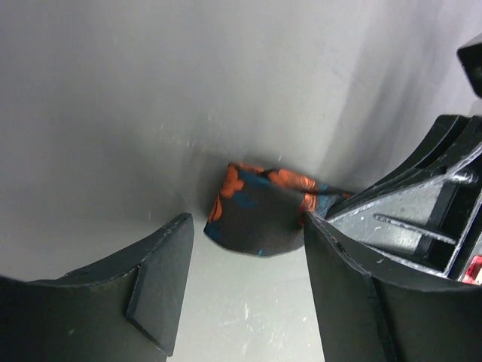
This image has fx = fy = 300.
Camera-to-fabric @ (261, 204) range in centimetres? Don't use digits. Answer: fourteen centimetres
